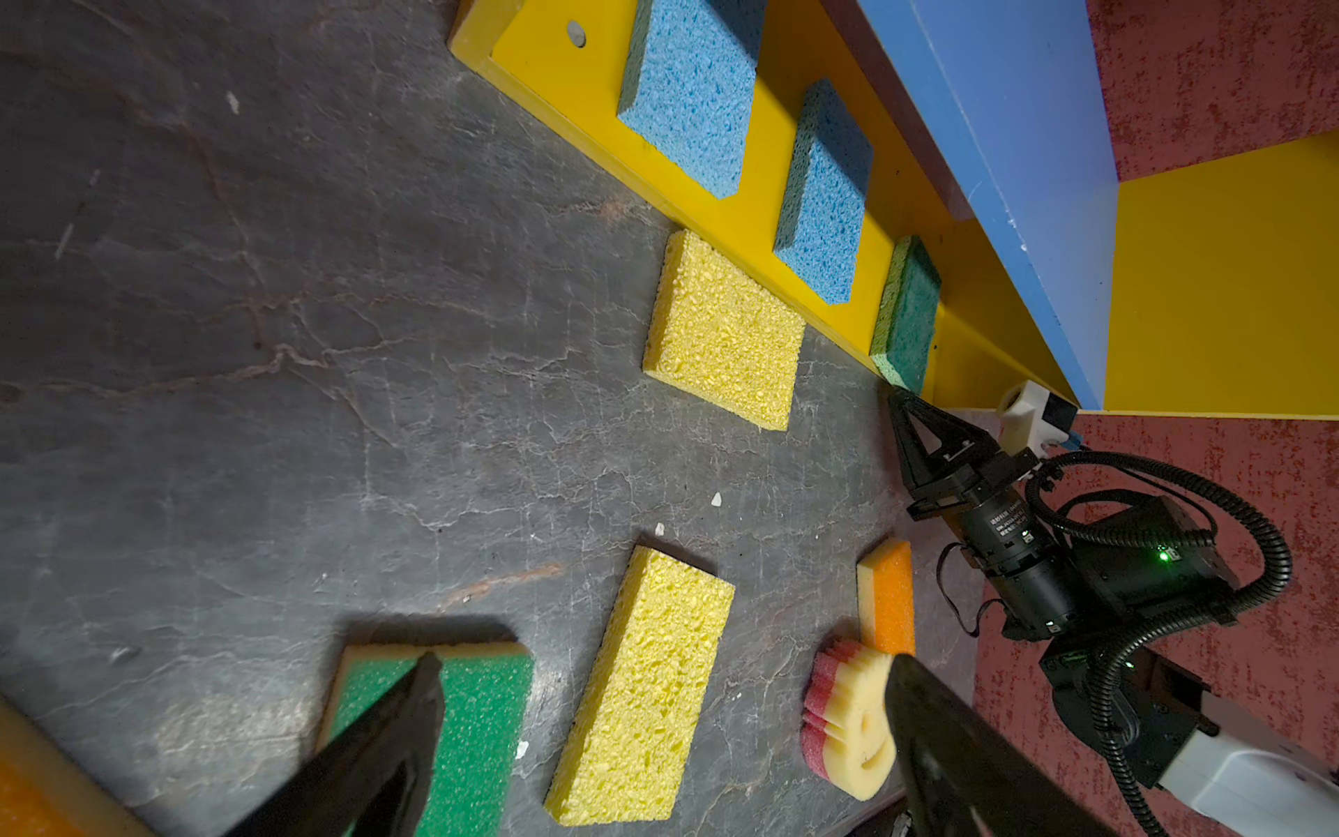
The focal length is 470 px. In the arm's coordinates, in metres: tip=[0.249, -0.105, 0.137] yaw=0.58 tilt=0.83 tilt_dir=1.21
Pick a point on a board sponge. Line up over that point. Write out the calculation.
Board sponge: pixel (625, 754)
Where the gripper would land: (447, 546)
Offset right in the picture ≈ 0.078 m
Offset up in the picture ≈ -0.109 m
Picture right, in the arm's axes = (cos(yaw), sin(yaw)) = (cos(0.58), sin(0.58)) = (0.836, 0.548)
Picture up, in the arm's axes = (-sin(yaw), cos(yaw)) = (-0.548, 0.836)
Move = offset right · picture right + offset up · picture up = 0.078 · (0.836, 0.548) + (-0.109) · (-0.548, 0.836) = (0.125, -0.048) m
Target = tip + move = (0.249, -0.105) + (0.125, -0.048) = (0.374, -0.153) m
Length of the move = √(0.125² + (-0.048)²) = 0.134 m
Lined up to begin with (within 0.02 m)? 0.134 ≥ 0.02, so no
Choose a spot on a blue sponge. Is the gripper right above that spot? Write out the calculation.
Blue sponge: pixel (685, 102)
Where the gripper would land: (447, 546)
Offset right in the picture ≈ 0.105 m
Offset up in the picture ≈ 0.195 m
Picture right, in the arm's axes = (cos(yaw), sin(yaw)) = (cos(0.58), sin(0.58)) = (0.836, 0.548)
Picture up, in the arm's axes = (-sin(yaw), cos(yaw)) = (-0.548, 0.836)
Move = offset right · picture right + offset up · picture up = 0.105 · (0.836, 0.548) + 0.195 · (-0.548, 0.836) = (-0.019, 0.221) m
Target = tip + move = (0.249, -0.105) + (-0.019, 0.221) = (0.230, 0.116) m
Length of the move = √((-0.019)² + 0.221²) = 0.222 m
Lined up (within 0.02 m)? 0.222 ≥ 0.02, so no
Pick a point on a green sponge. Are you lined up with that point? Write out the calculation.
Green sponge: pixel (909, 306)
Where the gripper would land: (447, 546)
Offset right in the picture ≈ 0.371 m
Offset up in the picture ≈ 0.134 m
Picture right, in the arm's axes = (cos(yaw), sin(yaw)) = (cos(0.58), sin(0.58)) = (0.836, 0.548)
Picture up, in the arm's axes = (-sin(yaw), cos(yaw)) = (-0.548, 0.836)
Move = offset right · picture right + offset up · picture up = 0.371 · (0.836, 0.548) + 0.134 · (-0.548, 0.836) = (0.237, 0.315) m
Target = tip + move = (0.249, -0.105) + (0.237, 0.315) = (0.486, 0.210) m
Length of the move = √(0.237² + 0.315²) = 0.394 m
Lined up (within 0.02 m)? 0.394 ≥ 0.02, so no
